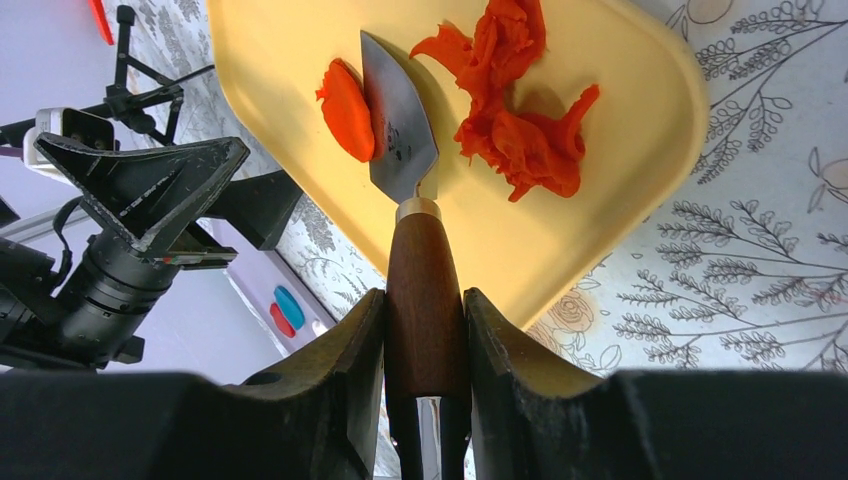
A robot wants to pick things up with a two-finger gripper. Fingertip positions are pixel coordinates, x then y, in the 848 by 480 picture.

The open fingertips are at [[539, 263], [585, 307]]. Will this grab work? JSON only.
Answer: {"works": true}

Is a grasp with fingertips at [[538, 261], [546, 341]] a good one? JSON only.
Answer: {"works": false, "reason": "slips"}

